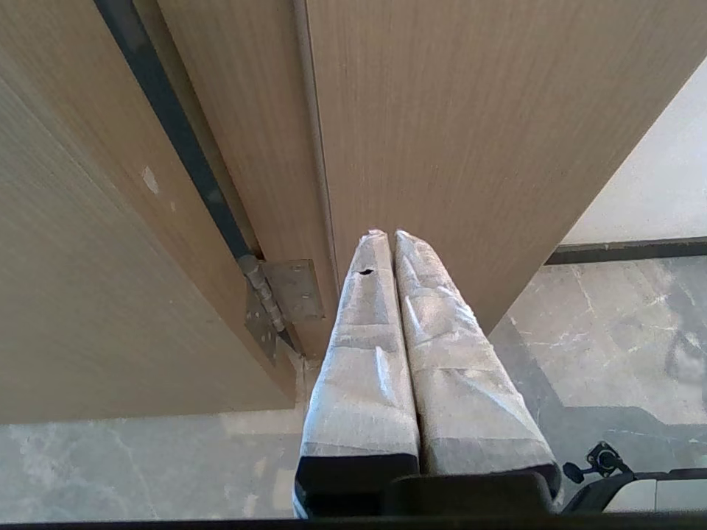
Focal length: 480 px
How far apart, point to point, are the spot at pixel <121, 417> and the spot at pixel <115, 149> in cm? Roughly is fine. about 59 cm
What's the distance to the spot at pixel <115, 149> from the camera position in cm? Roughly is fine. about 19 cm
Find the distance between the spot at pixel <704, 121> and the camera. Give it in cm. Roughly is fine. about 51 cm
